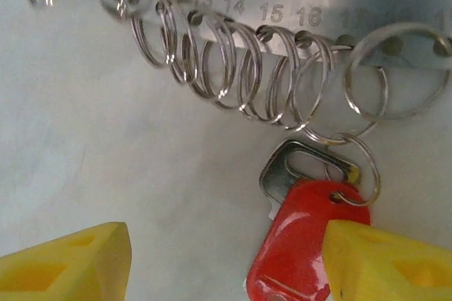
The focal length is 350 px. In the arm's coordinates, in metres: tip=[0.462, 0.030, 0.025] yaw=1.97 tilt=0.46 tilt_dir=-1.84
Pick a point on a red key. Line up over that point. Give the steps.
Red key: pixel (286, 282)
Spot straight below the gripper: (242, 217)
Gap right in the image ≈ 0.013 m
Gap up in the image ≈ -0.014 m
Image right, in the arm's axes = (cos(yaw), sin(yaw)) = (cos(1.97), sin(1.97)) = (-0.389, 0.921)
Image up, in the arm's axes = (-sin(yaw), cos(yaw)) = (-0.921, -0.389)
Move = gap right × image right + gap up × image up = 0.013 × (-0.389, 0.921) + (-0.014) × (-0.921, -0.389) = (0.008, 0.017) m
Goal = tip + move = (0.462, 0.030) + (0.008, 0.017) = (0.470, 0.047) m
Distance to move = √(0.008² + 0.017²) = 0.019 m
Already lined up (within 0.02 m)? 0.019 < 0.02, so yes
